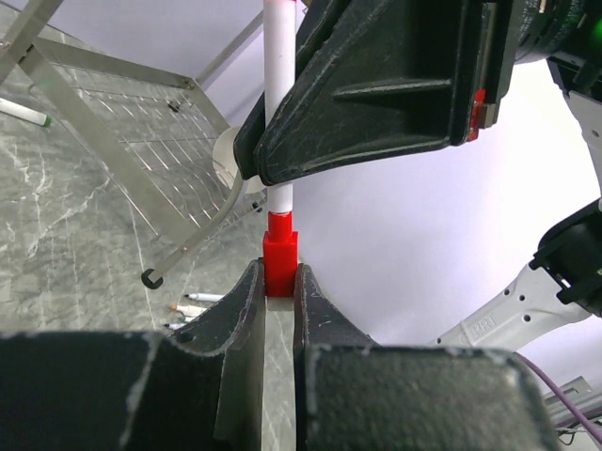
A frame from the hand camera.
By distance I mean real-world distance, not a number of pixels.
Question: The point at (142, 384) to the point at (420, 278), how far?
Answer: roughly 30.5 inches

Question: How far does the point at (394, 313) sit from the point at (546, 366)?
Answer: roughly 11.7 inches

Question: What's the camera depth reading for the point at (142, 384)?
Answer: roughly 1.5 inches

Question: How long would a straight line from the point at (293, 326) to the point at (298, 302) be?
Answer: roughly 19.5 inches

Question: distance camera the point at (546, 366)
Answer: roughly 27.6 inches

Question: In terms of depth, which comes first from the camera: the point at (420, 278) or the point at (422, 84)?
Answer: the point at (422, 84)

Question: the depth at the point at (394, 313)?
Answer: roughly 30.9 inches

